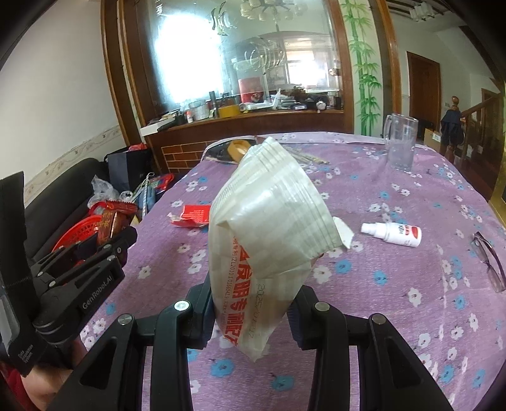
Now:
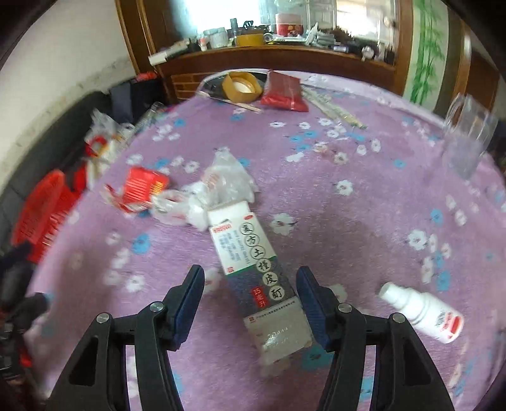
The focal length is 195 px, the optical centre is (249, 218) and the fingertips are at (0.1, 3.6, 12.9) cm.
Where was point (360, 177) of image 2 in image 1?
[331, 189]
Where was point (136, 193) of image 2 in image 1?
[197, 218]
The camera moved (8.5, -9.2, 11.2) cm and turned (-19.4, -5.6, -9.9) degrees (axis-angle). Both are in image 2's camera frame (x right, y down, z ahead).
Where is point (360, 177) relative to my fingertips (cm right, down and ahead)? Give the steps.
Same point in image 1: (331, 189)
Lens distortion: too large to triangulate
Depth ≈ 19.7 cm
Right of the camera ≈ 12.9 cm
Down from the camera ≈ -4.8 cm
Offset = (right, down, depth) - fingertips = (12.9, -4.8, 19.7) - (0.1, 3.6, 12.9) = (12.8, -8.4, 6.8) cm
Would the fingertips close on that exact spot? no
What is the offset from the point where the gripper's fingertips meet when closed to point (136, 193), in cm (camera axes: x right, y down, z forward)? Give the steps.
Same point in image 1: (197, 218)
Lens distortion: too large to triangulate
Depth ≈ 19.9 cm
Right of the camera ≈ -13.2 cm
Down from the camera ≈ -2.9 cm
Offset = (right, down, depth) - fingertips = (-13.2, -2.9, 19.9) - (0.1, 3.6, 12.9) = (-13.3, -6.5, 7.0) cm
Would the fingertips close on that exact spot? no
